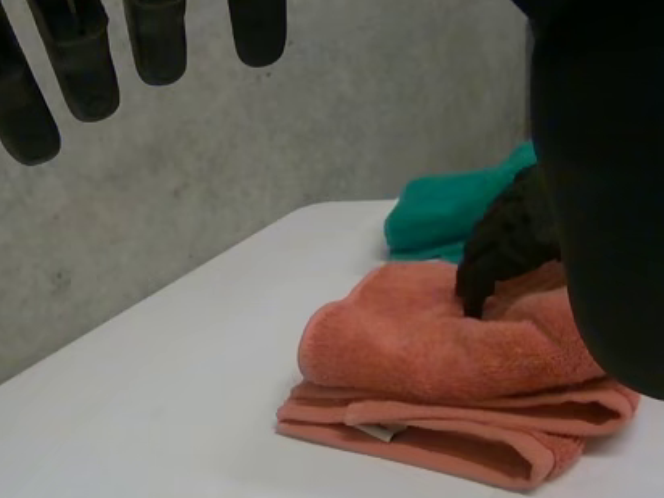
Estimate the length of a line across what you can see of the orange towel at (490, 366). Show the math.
Physical span ≈ 20.3 cm
Opposite edges: (310, 323), (636, 401)
Span in the image = √((636 − 310)² + (401 − 323)²) = 335 px
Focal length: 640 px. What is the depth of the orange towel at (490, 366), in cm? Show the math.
Distance = focal length × physical span / span in the image = 640 × 20.3 / 335 = 38.8 cm
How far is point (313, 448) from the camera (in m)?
0.426
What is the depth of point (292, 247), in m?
0.843
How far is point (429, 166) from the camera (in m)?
1.315
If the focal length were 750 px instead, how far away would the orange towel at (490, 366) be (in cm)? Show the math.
Distance = focal length × physical span / span in the image = 750 × 20.3 / 335 = 45.4 cm
